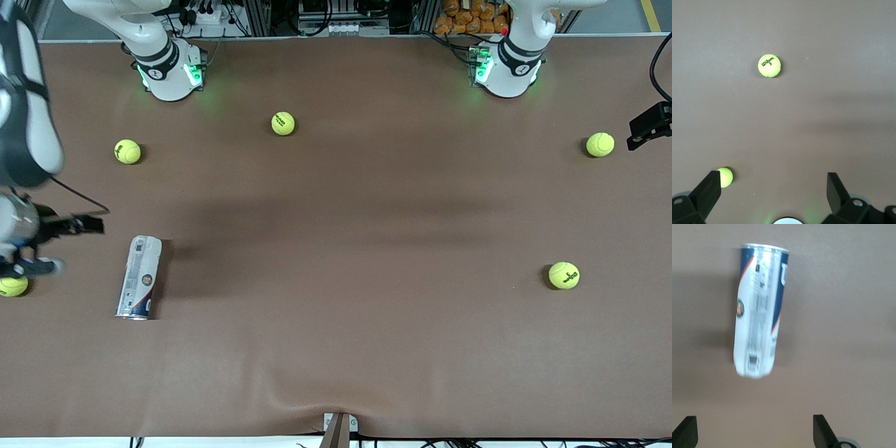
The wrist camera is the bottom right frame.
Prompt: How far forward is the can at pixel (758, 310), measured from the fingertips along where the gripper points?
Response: To be level with the can at pixel (758, 310), the gripper must still advance 14.8 centimetres.

